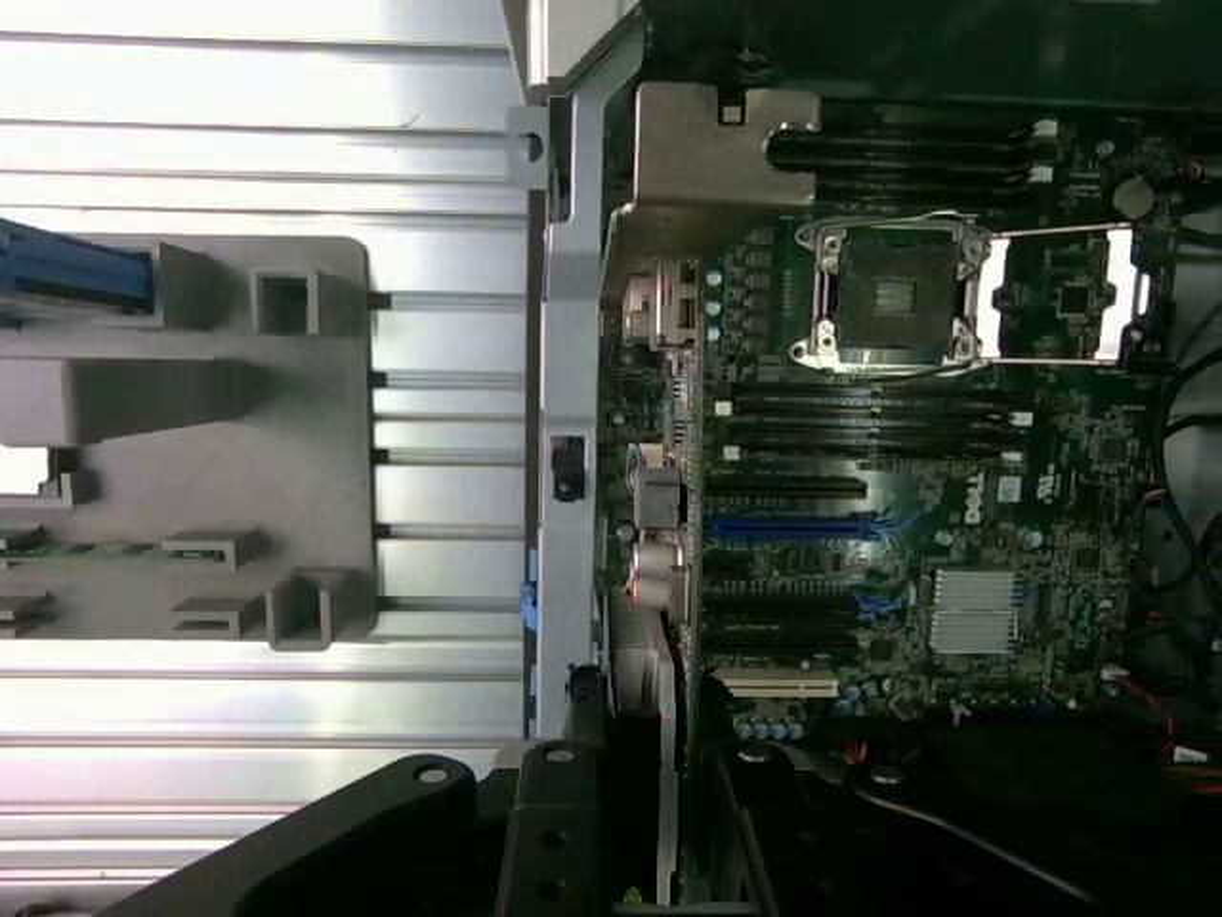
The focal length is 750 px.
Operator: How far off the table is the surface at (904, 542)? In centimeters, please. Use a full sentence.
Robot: Measured up from the table, the surface at (904, 542) is at 1.7 centimeters.
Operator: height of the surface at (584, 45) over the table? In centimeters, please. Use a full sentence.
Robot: The surface at (584, 45) is 16.5 centimeters above the table.
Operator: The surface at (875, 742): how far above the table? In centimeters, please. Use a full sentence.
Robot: Measured up from the table, the surface at (875, 742) is at 4.0 centimeters.
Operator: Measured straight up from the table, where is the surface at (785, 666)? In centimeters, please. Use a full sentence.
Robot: Relative to the table, the height of the surface at (785, 666) is 1.9 centimeters.
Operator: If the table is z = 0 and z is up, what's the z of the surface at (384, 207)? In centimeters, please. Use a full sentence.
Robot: The surface at (384, 207) is 0.0 centimeters above the table.
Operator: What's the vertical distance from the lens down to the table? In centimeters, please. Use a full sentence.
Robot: The camera is 39.1 centimeters above the table.
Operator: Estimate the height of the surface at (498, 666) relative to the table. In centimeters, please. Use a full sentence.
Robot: Measured up from the table, the surface at (498, 666) is at 0.0 centimeters.
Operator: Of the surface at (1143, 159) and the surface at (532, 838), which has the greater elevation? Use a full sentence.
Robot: Of the surface at (1143, 159) and the surface at (532, 838), the surface at (532, 838) is higher.
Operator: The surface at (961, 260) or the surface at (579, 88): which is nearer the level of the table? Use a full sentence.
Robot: The one that's lower is the surface at (961, 260).
